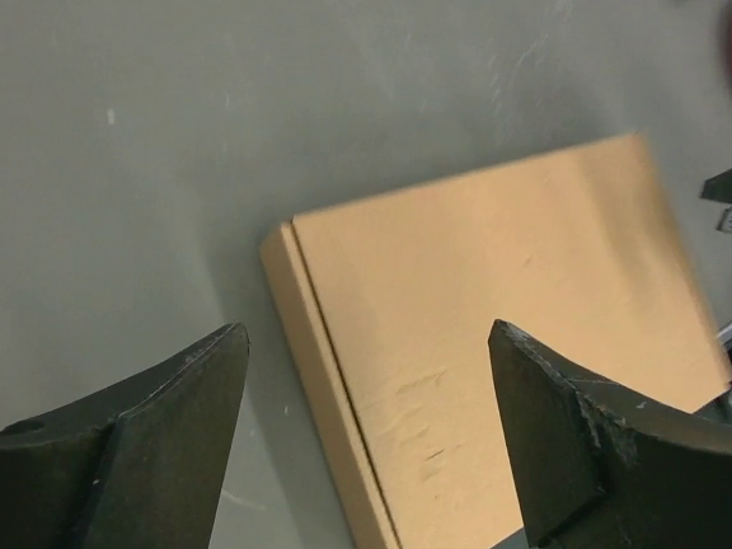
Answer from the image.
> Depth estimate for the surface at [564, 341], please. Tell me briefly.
About 27.9 cm.
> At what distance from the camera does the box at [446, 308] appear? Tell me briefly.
25.4 cm.
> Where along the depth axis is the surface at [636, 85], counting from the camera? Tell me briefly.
Approximately 44.4 cm.
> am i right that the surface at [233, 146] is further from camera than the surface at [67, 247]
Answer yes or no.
yes
